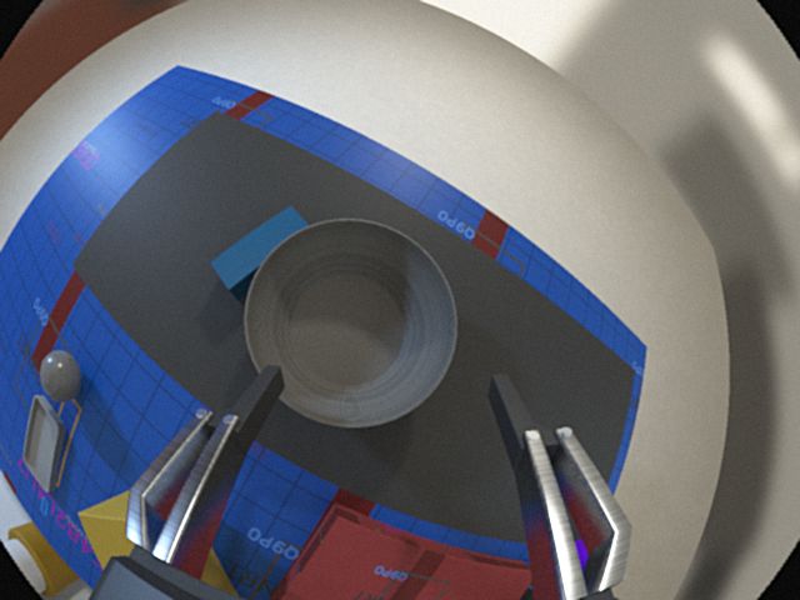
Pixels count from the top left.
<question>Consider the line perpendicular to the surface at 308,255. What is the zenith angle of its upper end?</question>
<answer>59 deg</answer>
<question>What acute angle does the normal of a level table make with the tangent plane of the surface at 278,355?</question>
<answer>33 deg</answer>
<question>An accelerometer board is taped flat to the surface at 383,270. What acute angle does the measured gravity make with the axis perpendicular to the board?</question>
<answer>55 deg</answer>
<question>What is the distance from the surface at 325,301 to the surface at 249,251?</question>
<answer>2.7 in</answer>
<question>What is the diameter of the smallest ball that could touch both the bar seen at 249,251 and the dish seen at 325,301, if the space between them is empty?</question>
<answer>0.5 in</answer>
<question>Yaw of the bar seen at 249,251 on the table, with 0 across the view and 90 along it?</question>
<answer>45 deg</answer>
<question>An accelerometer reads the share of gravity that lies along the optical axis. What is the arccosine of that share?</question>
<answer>23 deg</answer>
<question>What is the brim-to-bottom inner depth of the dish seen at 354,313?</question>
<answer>1.6 in</answer>
